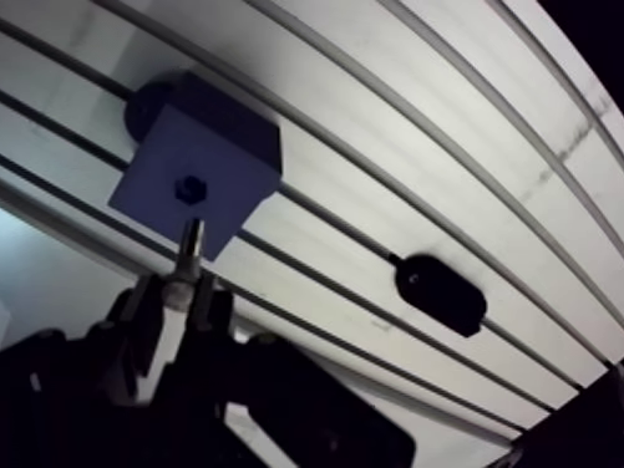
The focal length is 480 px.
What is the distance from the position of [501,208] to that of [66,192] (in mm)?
348

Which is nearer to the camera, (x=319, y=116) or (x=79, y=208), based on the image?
(x=319, y=116)

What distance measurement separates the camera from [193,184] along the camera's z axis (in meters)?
0.269

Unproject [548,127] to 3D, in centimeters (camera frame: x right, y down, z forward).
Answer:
(18.4, -8.2, 33.0)

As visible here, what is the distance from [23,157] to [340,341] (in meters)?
0.325

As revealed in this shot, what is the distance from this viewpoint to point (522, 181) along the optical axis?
35.6 centimetres

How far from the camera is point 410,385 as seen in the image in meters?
0.489

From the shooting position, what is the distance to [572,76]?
30.8 centimetres

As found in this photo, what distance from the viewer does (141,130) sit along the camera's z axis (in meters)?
0.297

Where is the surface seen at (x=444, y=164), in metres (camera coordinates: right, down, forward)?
(0.099, -0.051, 0.344)

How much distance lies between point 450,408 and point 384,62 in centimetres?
40.6

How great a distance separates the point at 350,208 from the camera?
35.9cm

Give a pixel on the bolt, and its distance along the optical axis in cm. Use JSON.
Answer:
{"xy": [188, 249], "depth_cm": 18.9}

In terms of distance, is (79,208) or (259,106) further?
(79,208)

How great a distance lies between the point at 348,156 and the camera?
345mm

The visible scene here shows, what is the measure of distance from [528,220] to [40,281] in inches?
16.77

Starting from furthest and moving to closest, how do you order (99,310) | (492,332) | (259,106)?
(492,332), (99,310), (259,106)

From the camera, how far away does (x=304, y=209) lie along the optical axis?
357mm
